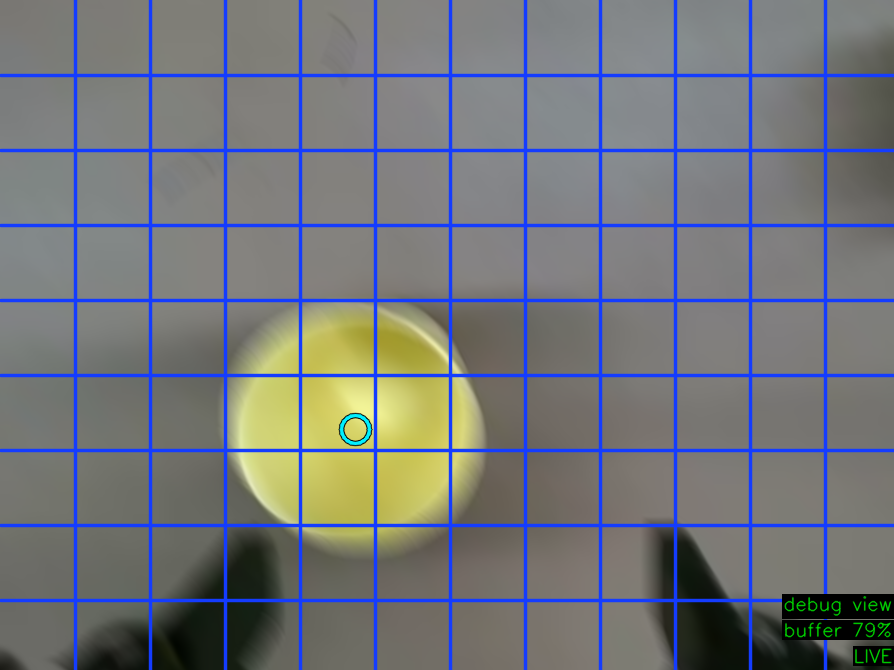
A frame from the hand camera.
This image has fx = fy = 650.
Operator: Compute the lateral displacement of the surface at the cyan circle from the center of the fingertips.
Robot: 5.4 centimetres to the left
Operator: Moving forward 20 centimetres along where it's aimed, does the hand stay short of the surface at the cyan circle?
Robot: no
